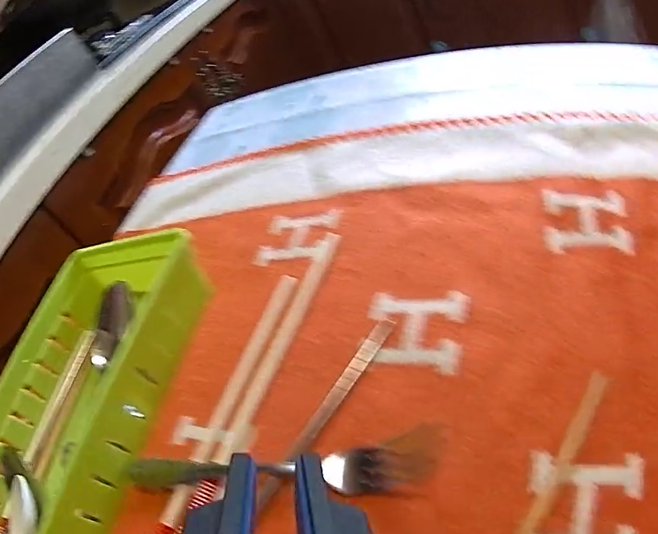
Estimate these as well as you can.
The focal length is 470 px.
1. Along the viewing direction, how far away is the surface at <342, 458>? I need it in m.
That's 0.182 m.
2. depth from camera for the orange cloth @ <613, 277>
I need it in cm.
Estimated at 19.4 cm.
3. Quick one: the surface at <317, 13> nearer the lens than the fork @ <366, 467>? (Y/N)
N
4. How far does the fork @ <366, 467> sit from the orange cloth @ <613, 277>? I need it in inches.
Roughly 5.8 in.
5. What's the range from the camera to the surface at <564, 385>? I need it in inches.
Looks like 6.7 in.
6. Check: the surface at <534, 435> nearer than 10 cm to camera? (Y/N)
N
